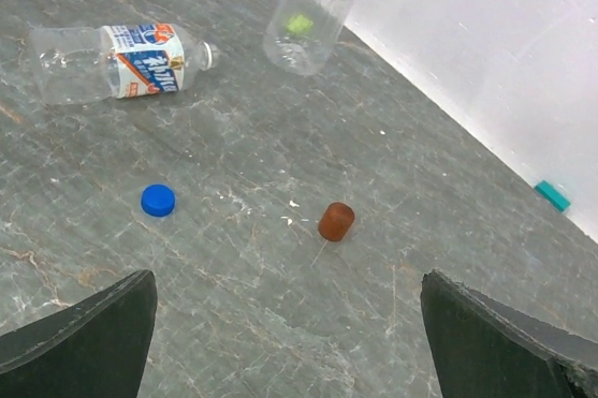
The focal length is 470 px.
Judging from the image, the bottle seen at <119, 61> is about 20 cm long.
The breadth of the bottle seen at <119, 61> is about 7 cm.
Straight-line distance, the blue cap seen at <157, 199> to the bottle seen at <119, 61>: 15 cm.
